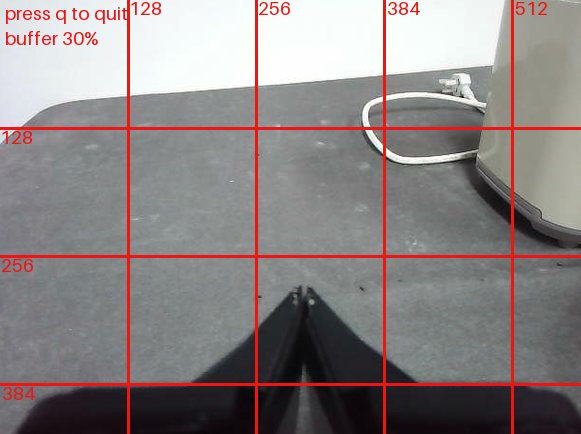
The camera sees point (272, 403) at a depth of seventy-nine millimetres.
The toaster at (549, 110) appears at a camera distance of two hundred ninety-one millimetres.
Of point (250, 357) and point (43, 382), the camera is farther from point (43, 382).
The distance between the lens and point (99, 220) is four hundred seven millimetres.
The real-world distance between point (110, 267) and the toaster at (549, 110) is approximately three hundred forty-two millimetres.
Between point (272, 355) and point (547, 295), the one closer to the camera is point (272, 355).
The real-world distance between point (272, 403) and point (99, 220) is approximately three hundred seventy-two millimetres.
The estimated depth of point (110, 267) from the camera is three hundred forty-seven millimetres.
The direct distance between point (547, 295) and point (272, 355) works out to two hundred sixty-six millimetres.
